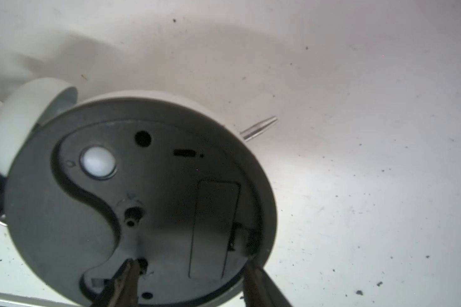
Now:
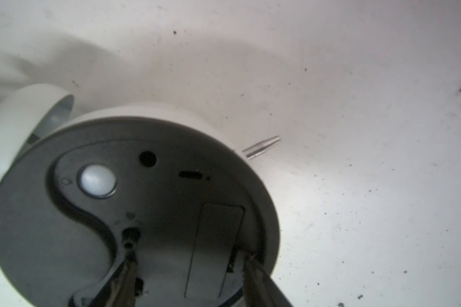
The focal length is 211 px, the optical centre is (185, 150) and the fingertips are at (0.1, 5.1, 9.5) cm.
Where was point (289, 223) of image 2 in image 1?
[299, 207]
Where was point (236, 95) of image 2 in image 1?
[238, 79]
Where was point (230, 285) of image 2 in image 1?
[232, 264]
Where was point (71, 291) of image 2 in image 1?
[80, 270]
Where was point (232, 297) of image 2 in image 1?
[235, 277]
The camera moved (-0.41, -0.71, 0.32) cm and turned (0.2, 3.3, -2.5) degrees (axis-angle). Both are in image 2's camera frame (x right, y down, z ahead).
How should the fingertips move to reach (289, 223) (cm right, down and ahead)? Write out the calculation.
Same point in image 1: (299, 207)
Lens distortion: small, but non-square pixels can throw off triangulation
Estimated depth ≈ 15.6 cm
Right of the camera ≈ 7.7 cm
Down from the camera ≈ 5.0 cm
Offset = (right, down, depth) − fingertips = (7.7, 5.0, 15.6) − (0.1, 5.1, 9.5) = (7.6, -0.1, 6.1) cm
Between the fingers? no
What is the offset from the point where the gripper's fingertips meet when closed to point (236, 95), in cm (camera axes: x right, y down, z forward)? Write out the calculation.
Same point in image 1: (238, 79)
Lens distortion: small
With the camera's turn undone = (238, 79) rotated by (-0.2, -3.3, 2.5) degrees = (228, 83)
Parallax in y = 83 − 95 = -12 px
Pixels from centre = 83 − 150 = -67 px
Depth = (focal length × move down − pixels from centre × move ahead) / parallax = (211 × (-0.71) − (-67) × 0.32) / (-12) = (-149.81 − (-21.44)) / (-12) = -128.37 / (-12) = 10.7 cm
Right of the camera ≈ 2.6 cm
Down from the camera ≈ -2.6 cm
Offset = (right, down, depth) − fingertips = (2.6, -2.6, 10.7) − (0.1, 5.1, 9.5) = (2.5, -7.7, 1.2) cm
Between the fingers? no
